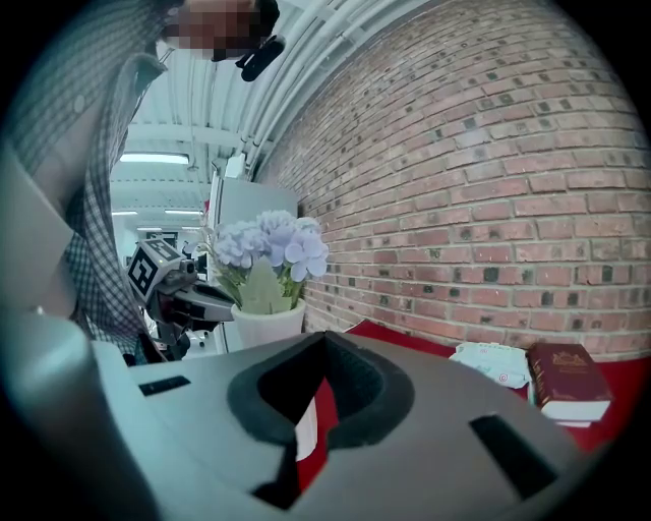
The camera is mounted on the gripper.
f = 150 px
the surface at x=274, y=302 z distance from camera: 0.129 metres
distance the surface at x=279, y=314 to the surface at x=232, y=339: 0.881 metres
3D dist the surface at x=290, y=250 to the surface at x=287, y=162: 1.575 metres
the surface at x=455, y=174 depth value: 0.351 metres
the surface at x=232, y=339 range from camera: 0.739 metres
